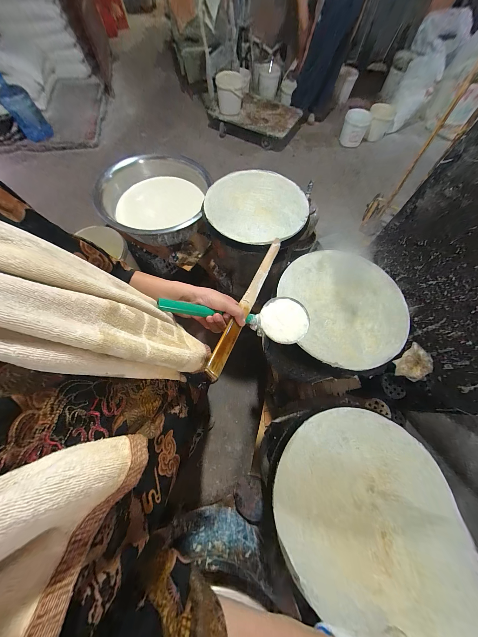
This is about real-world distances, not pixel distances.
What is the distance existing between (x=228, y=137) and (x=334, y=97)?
3.971ft

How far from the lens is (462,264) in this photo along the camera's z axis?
535 mm

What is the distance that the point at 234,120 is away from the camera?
1.946 meters

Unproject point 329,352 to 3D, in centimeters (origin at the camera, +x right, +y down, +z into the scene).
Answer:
(22.6, 8.5, 52.0)

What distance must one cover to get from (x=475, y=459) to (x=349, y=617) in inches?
42.19

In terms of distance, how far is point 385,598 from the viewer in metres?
0.323

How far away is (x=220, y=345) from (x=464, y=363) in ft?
2.695

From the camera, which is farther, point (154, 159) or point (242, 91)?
point (242, 91)

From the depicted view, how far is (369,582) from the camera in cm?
33.8

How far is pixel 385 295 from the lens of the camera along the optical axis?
1.826 feet

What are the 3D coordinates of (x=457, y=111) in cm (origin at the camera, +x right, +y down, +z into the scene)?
(107.0, -101.1, 101.9)

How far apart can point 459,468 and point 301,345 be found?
44.14 inches

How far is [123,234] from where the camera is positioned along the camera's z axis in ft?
2.809

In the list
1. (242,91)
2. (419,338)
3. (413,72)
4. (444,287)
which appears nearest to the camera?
(444,287)

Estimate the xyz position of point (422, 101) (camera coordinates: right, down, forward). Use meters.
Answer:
(0.973, -1.154, 1.108)

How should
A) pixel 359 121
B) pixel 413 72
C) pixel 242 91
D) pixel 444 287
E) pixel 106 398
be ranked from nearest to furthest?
pixel 106 398 → pixel 444 287 → pixel 413 72 → pixel 359 121 → pixel 242 91

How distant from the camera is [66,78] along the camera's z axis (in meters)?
1.346

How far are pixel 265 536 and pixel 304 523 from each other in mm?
387

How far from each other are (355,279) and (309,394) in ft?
1.626

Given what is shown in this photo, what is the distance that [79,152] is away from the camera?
4.923 ft

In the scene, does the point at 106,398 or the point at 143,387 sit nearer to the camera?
the point at 106,398

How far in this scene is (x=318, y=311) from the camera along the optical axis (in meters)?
0.562

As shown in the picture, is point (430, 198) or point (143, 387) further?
point (430, 198)
